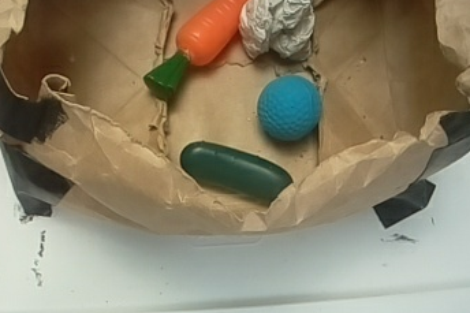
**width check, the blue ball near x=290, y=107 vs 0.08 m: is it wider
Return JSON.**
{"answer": false}

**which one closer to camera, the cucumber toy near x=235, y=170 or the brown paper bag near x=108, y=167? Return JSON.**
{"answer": "brown paper bag"}

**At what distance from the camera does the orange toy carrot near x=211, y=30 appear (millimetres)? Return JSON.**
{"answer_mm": 280}

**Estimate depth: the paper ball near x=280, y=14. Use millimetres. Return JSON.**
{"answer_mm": 263}

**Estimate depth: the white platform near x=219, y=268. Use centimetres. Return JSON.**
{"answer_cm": 28.7}

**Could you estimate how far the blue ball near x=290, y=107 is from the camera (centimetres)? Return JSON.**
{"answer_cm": 26.9}

